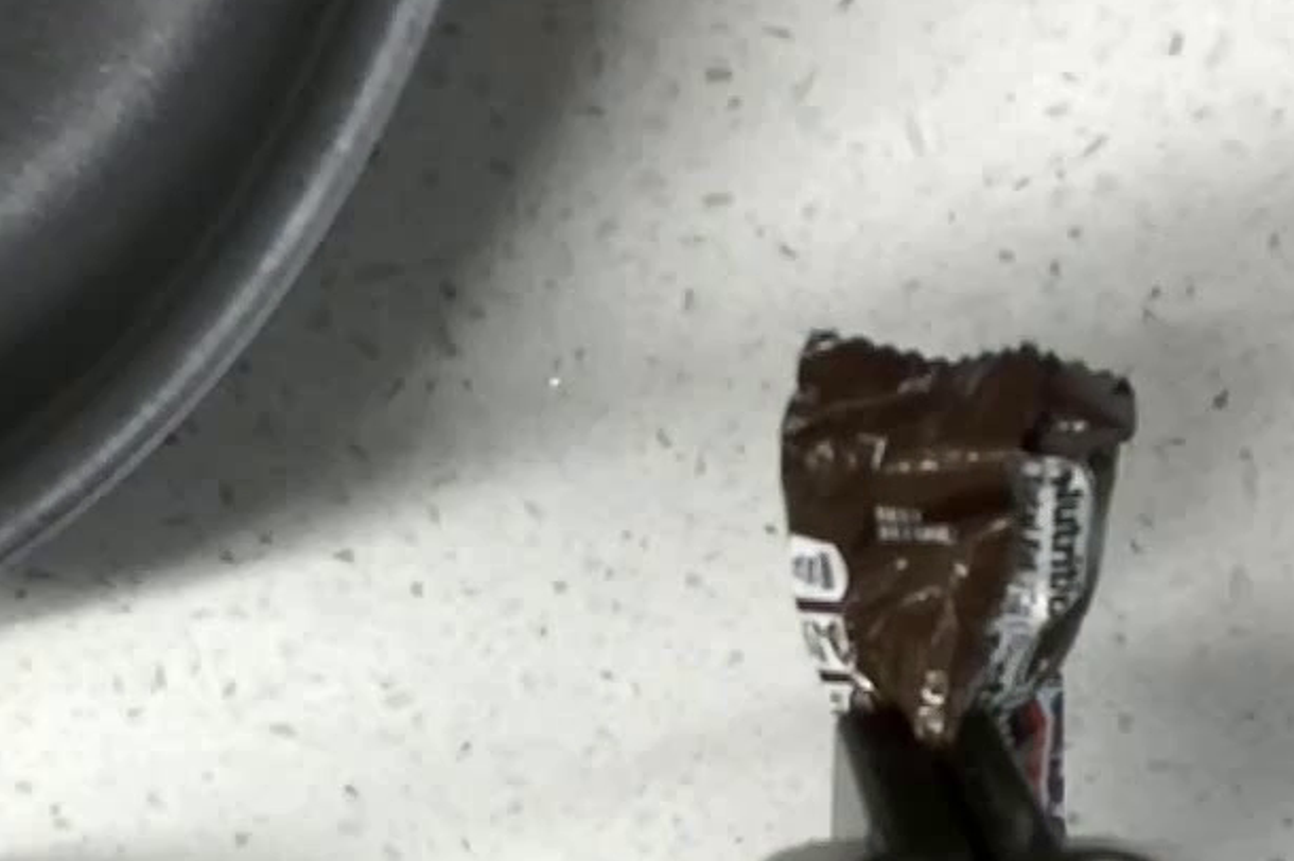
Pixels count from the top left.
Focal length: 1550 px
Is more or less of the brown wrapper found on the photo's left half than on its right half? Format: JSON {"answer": "less"}
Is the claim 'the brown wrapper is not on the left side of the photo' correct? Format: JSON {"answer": "yes"}
